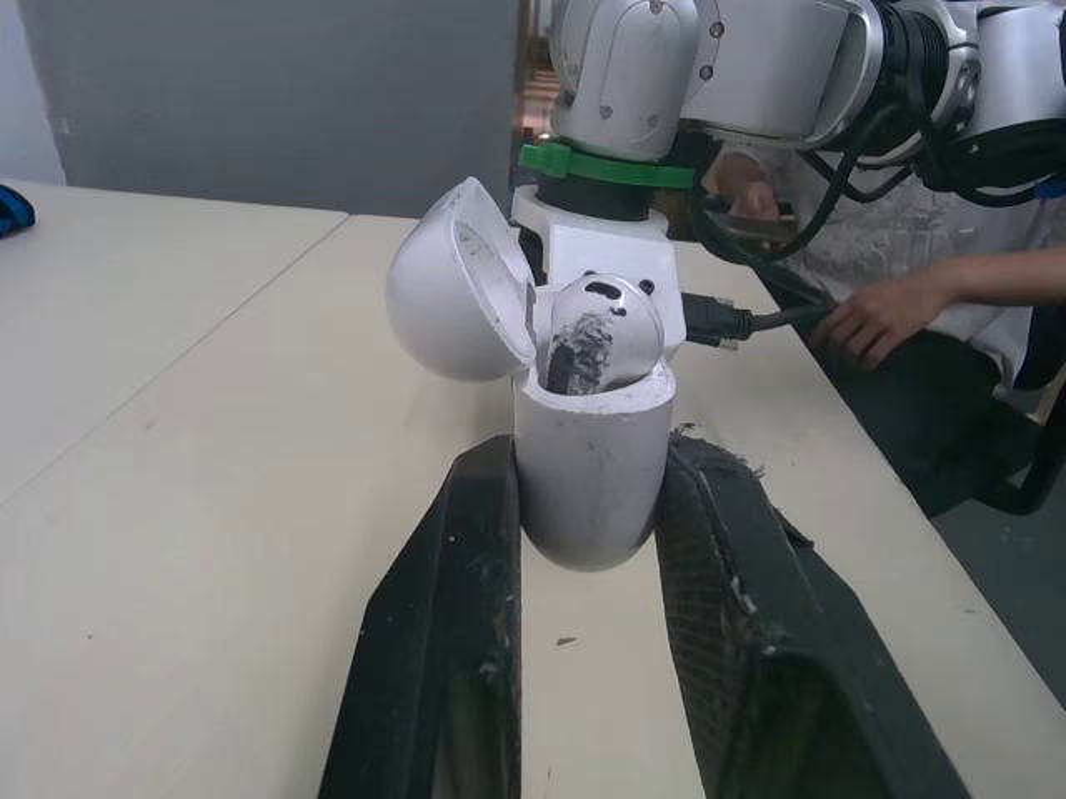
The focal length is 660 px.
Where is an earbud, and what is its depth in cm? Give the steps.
Position in the image: (605, 345)
Opposite edges: (604, 275), (604, 390)
Size in pixels = 390 - 275 = 115 px
Real size ≈ 1.4 cm
Distance from the camera = focal length × real size / size in pixels = 660 × 1.4 / 115 = 8.0 cm
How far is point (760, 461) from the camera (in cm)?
33.0
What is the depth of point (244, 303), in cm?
44.9
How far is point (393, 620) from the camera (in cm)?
6.3
